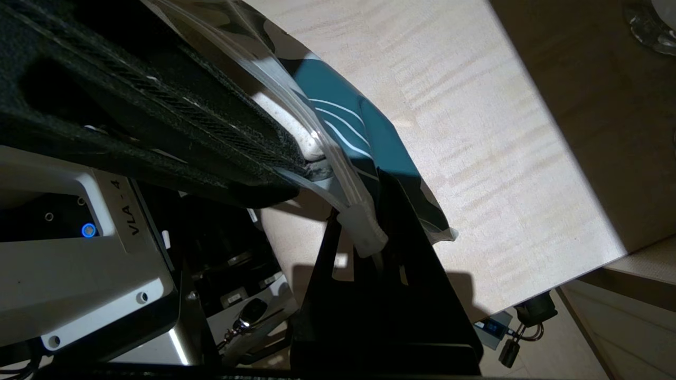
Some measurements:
Query: From this vantage point, how far off is the white zip slider located at (364, 231)?
Result: 8.4cm
Query: whats closer to the camera the spot at pixel (312, 149) or the spot at pixel (460, 255)
Result: The spot at pixel (312, 149)
Query: Which is at a greater distance from the camera, the spot at pixel (94, 265) or the spot at pixel (462, 36)?
Result: The spot at pixel (94, 265)
Query: Estimate depth: the spot at pixel (118, 284).
Result: 27.9cm
Query: The spot at pixel (375, 102): less than 17cm from camera?
Result: No
Query: does the spot at pixel (522, 67) sit further than 10cm away from the lens
Result: Yes
